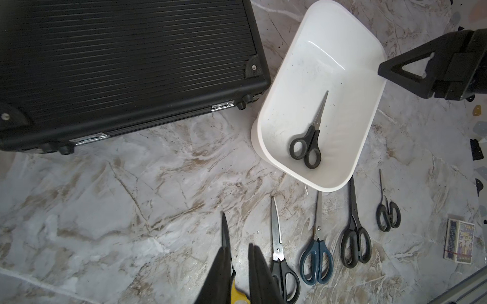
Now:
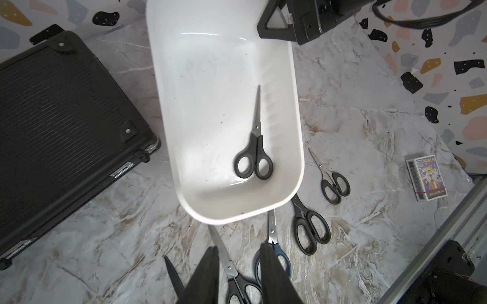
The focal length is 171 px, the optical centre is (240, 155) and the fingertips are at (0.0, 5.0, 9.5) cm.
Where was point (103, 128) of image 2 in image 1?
[231, 51]
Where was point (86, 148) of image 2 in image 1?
[207, 65]
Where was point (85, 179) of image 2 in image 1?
[194, 98]
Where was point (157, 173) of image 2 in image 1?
[241, 126]
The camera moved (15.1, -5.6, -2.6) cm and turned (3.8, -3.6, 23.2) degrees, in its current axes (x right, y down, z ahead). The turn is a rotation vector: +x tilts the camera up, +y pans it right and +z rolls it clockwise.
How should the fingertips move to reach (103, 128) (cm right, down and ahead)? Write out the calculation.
In image 1: (231, 51)
Lens distortion: small
With the camera's turn undone = (231, 51) rotated by (-3.8, 3.6, -23.2) degrees = (205, 76)
Parallax in x = 205 - 103 = 102 px
Pixels from centre = 205 - 240 = -35 px
Depth = (focal length * move right - pixels from centre * move ahead) / parallax = (171 * 15.1 - (-35) * (-2.6)) / 102 = (2582.1 - 91) / 102 = 2491.1 / 102 = 24.4 cm
Right of the camera ≈ -19.7 cm
Down from the camera ≈ -3.8 cm
From the fingertips = (right, down, depth) - fingertips = (-19.7, -3.8, 24.4) - (0.0, 5.0, 9.5) = (-19.7, -8.8, 14.9) cm
Would closing now pinch that exact spot? no
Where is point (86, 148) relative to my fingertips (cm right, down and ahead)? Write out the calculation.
In image 1: (207, 65)
Lens distortion: small
With the camera's turn undone = (207, 65) rotated by (-3.8, 3.6, -23.2) degrees = (190, 97)
Parallax in x = 190 - 86 = 104 px
Pixels from centre = 190 - 240 = -50 px
Depth = (focal length * move right - pixels from centre * move ahead) / parallax = (171 * 15.1 - (-50) * (-2.6)) / 104 = (2582.1 - 130) / 104 = 2452.1 / 104 = 23.6 cm
Right of the camera = (x - centre x) * depth / focal length = (86 - 240) * 23.6 / 171 = -21.3 cm
Down from the camera = (y - centre y) * depth / focal length = (148 - 155) * 23.6 / 171 = -1.0 cm
From the fingertips = (right, down, depth) - fingertips = (-21.3, -1.0, 23.6) - (0.0, 5.0, 9.5) = (-21.3, -6.0, 14.1) cm
Would closing now pinch that exact spot? no
